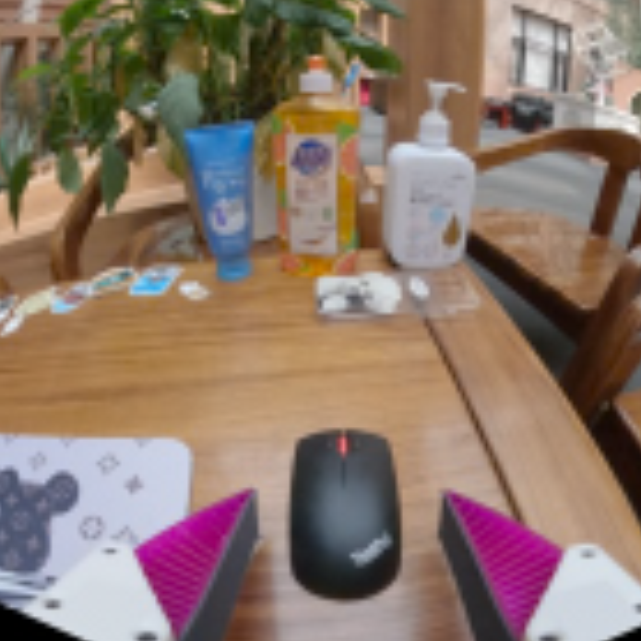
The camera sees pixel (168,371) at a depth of 30 centimetres.
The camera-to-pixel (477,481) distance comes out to 21 centimetres.
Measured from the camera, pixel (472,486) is 21 centimetres away.
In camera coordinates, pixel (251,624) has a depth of 15 centimetres.
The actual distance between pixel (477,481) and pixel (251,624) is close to 15 centimetres.
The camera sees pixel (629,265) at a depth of 54 centimetres.
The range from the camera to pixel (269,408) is 27 centimetres.
